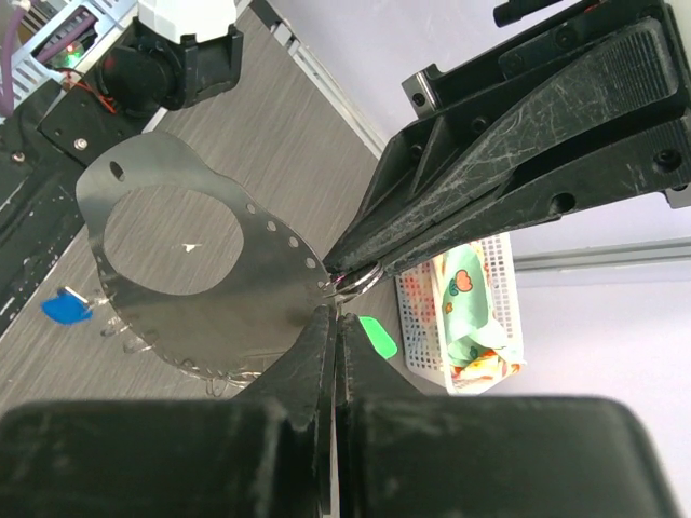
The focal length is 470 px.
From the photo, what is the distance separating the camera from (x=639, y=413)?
0.714 meters

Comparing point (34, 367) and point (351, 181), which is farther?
point (351, 181)

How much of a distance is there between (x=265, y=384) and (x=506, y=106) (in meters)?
0.134

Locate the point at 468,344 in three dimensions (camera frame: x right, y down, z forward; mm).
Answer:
(199, 139, 755)

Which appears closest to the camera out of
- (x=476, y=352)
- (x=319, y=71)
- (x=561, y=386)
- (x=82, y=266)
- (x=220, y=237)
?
(x=82, y=266)

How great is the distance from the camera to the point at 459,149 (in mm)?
182

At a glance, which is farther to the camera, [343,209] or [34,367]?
[343,209]

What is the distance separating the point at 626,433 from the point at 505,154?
0.130m

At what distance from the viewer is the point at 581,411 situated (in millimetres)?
34

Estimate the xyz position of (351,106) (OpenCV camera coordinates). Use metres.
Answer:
(0.009, -0.243, 0.745)

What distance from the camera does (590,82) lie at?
0.459 ft

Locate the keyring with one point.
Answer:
[271, 302]

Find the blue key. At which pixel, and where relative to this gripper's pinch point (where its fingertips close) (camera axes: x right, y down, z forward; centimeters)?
(66, 308), offset (-24.9, 2.5, 26.9)

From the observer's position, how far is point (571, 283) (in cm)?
92.0

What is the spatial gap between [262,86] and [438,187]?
0.525m

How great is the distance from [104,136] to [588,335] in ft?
2.685

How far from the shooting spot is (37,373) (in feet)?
1.316

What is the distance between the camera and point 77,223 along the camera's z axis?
436 mm

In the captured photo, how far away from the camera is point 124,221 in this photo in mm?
468
